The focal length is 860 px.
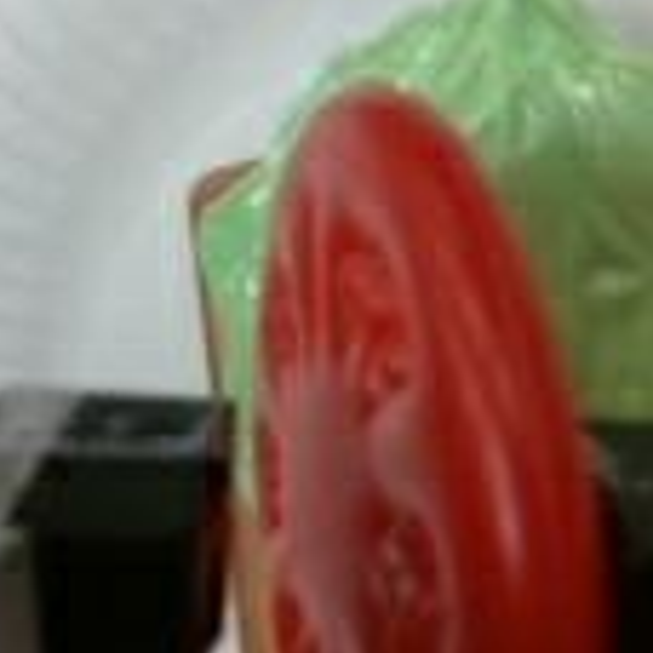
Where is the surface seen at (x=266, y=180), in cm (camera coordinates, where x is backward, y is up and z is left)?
(-10.7, 1.8, 0.7)

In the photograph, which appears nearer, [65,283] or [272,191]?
[272,191]

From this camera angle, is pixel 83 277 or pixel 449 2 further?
pixel 83 277

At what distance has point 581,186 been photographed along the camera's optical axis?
0.09 meters

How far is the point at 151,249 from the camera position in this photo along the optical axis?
0.15 metres

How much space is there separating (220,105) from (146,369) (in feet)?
0.15

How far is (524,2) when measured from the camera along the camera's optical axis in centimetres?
8.8

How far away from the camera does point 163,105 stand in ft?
0.45

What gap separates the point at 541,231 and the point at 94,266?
0.289 feet

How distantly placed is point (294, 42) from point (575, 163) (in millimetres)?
53

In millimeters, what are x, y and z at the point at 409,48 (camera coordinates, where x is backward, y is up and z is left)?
(-96, 30, -9)

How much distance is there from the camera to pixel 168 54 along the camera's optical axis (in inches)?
5.18

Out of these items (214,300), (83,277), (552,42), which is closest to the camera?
(552,42)

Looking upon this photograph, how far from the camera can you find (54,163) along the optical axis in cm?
14.5

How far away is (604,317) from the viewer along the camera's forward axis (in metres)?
0.09

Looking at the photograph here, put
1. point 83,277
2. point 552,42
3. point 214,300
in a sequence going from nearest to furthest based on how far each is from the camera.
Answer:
1. point 552,42
2. point 214,300
3. point 83,277

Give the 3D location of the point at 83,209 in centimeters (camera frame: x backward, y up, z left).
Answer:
(-14.8, 2.0, 4.1)

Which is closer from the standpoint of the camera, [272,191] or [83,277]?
[272,191]

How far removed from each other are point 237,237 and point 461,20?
38 millimetres

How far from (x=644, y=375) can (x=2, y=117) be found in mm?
110

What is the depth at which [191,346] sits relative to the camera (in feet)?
0.47

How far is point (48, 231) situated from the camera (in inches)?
5.95

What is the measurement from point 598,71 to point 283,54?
5.3 cm
